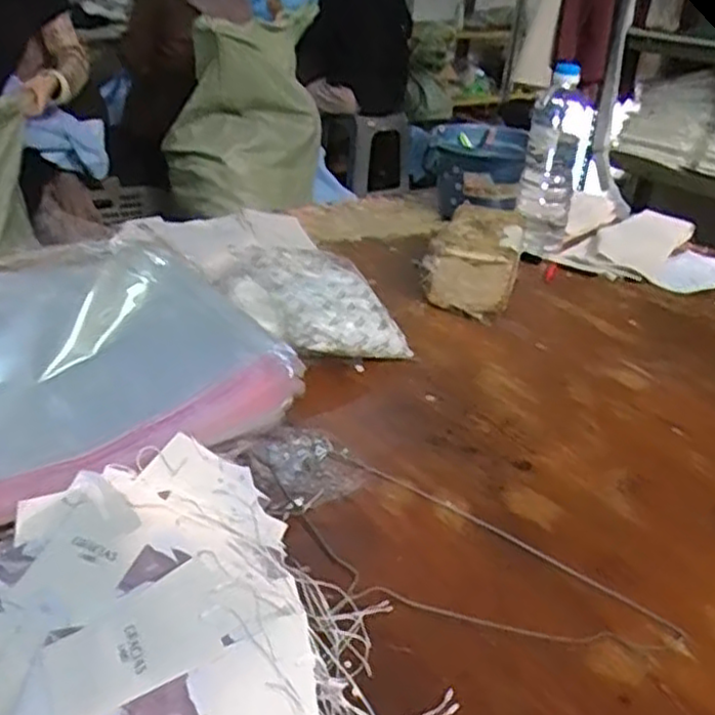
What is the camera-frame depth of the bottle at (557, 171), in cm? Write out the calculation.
Opposite edges: (573, 62), (538, 258)
Actual size across the view ~ 28.2 cm
Apparent size = sqrt((573 - 538)**2 + (258 - 62)**2) = 199 px
Focal length ~ 750 px
Distance from the camera = focal length * actual size / apparent size = 750 * 28.2 / 199 = 106.3 cm
